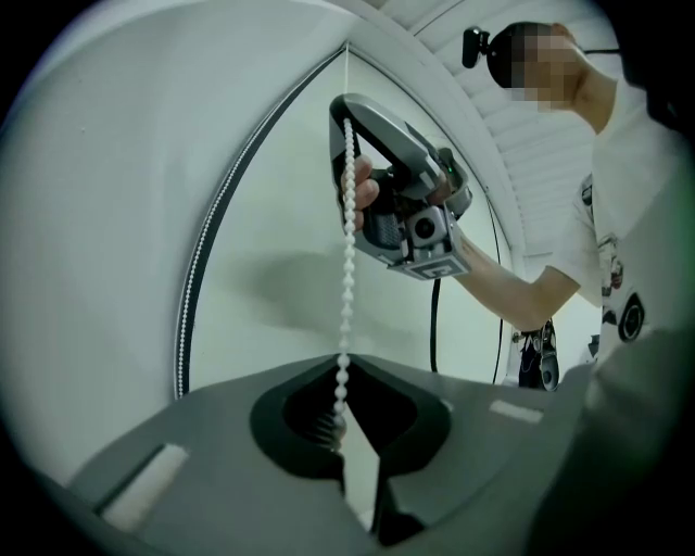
[request] Which one's further back, pixel <306, 345> or pixel <474, 184>?
[reply] pixel <474, 184>
[request] Which one's further back, pixel <445, 252> or pixel <431, 140>?
[reply] pixel <431, 140>
[request] Which one's further back, pixel <412, 209> or pixel <439, 142>?
[reply] pixel <439, 142>
[request] Are the camera and pixel <400, 153> separated by more than 20 centimeters?
[reply] no
[request] Please determine how far apart pixel <439, 142> and pixel <306, 345> are. (Unit: cm) No need to be exact.
[reply] 112
